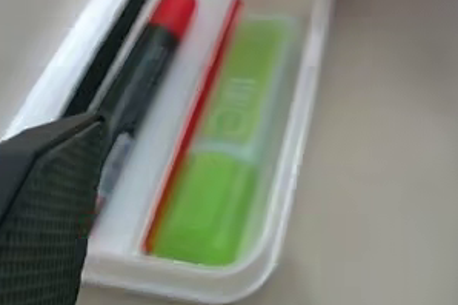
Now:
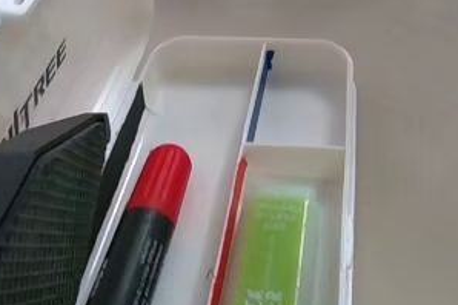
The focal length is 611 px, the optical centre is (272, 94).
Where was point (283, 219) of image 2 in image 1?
[263, 35]
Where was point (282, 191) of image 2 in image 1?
[265, 19]
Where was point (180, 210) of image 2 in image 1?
[186, 31]
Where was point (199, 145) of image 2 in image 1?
out of view
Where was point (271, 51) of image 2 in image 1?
out of view
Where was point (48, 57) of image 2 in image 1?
out of view
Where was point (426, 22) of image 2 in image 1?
out of view
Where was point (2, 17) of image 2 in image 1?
out of view
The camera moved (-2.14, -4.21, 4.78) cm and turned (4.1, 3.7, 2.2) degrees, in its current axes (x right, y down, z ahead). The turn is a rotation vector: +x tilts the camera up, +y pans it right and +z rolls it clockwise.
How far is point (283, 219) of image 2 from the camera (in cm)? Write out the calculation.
In image 1: (263, 35)
Lens distortion: small
Corrected for the turn = (263, 35) rotated by (-4.1, -3.7, -2.2) degrees = (222, 80)
Shift in y = 80 − 219 = -139 px
Pixels from centre = 80 − 94 = -14 px
Depth = (focal length × move down − pixels from centre × move ahead) / shift = (611 × (-4.21) − (-14) × 4.78) / (-139) = (-2572.31 − (-66.92)) / (-139) = -2505.39 / (-139) = 18.0 cm
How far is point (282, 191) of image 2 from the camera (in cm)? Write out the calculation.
In image 1: (265, 19)
Lens distortion: small
Corrected for the turn = (265, 19) rotated by (-4.1, -3.7, -2.2) degrees = (224, 64)
Shift in y = 64 − 191 = -127 px
Pixels from centre = 64 − 94 = -30 px
Depth = (focal length × move down − pixels from centre × move ahead) / shift = (611 × (-4.21) − (-30) × 4.78) / (-127) = (-2572.31 − (-143.4)) / (-127) = -2428.91 / (-127) = 19.1 cm
